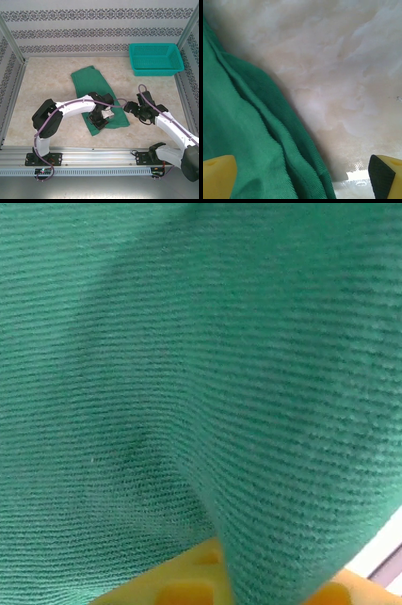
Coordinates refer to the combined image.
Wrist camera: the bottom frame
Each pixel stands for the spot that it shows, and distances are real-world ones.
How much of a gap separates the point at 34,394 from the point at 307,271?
7.4cm

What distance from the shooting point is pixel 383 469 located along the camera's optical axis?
62 mm

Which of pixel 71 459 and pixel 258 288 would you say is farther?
pixel 71 459

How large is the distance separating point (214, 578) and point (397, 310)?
54 millimetres

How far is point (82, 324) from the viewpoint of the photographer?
0.106 metres

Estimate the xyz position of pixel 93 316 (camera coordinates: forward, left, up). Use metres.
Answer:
(0.106, 0.026, 0.021)

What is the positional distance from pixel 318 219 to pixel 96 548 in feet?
0.310

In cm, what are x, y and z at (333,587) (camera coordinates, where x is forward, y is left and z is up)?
(6.8, -2.2, -3.1)

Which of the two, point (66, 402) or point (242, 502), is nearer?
point (242, 502)

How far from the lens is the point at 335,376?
63 millimetres

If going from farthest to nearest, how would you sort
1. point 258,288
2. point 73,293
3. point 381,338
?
1. point 73,293
2. point 258,288
3. point 381,338

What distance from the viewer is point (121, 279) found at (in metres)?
0.102

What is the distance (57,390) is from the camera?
109 mm

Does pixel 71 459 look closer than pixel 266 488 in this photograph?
No

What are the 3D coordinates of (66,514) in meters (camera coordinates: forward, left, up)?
(0.112, 0.034, -0.028)

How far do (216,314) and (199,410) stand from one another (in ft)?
0.067

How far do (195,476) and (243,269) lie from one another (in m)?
0.045

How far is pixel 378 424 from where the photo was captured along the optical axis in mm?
61

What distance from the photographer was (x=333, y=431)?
63 millimetres

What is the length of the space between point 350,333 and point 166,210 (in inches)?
2.23

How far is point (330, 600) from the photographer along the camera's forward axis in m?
0.068

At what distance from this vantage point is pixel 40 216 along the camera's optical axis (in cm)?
9.8

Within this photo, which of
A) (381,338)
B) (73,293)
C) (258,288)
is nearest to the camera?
(381,338)
